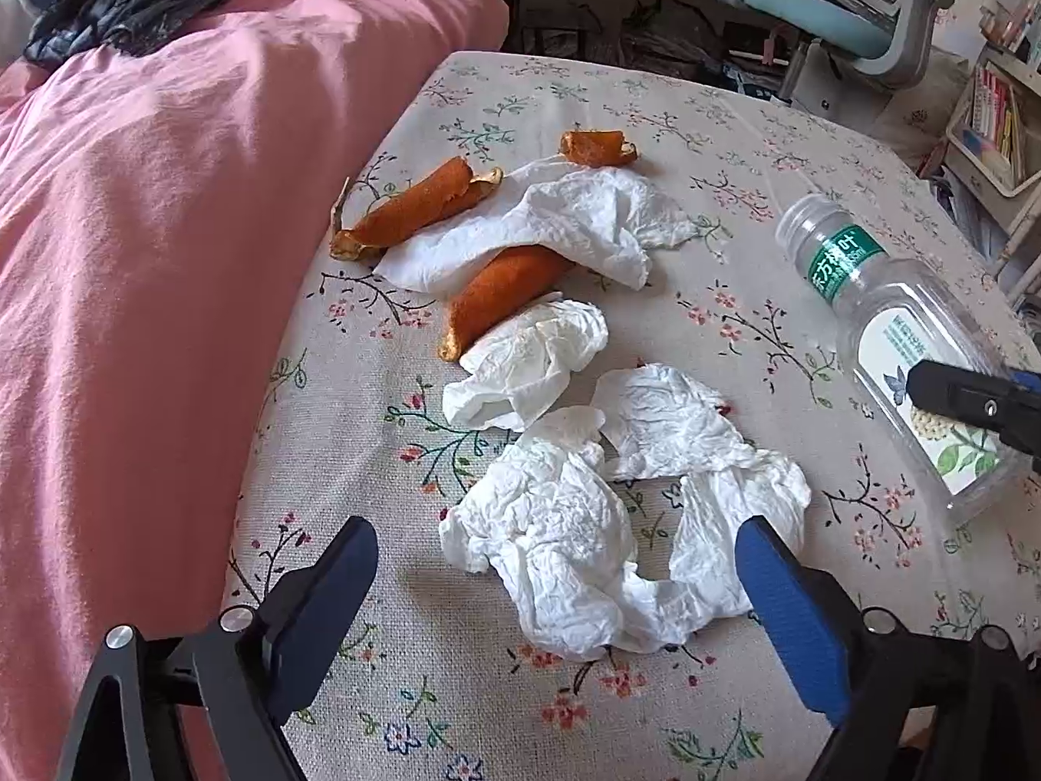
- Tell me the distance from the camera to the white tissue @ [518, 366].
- Roughly 5.7 in.
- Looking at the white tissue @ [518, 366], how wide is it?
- Roughly 1.2 in.
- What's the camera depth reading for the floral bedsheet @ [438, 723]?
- Roughly 3.8 in.
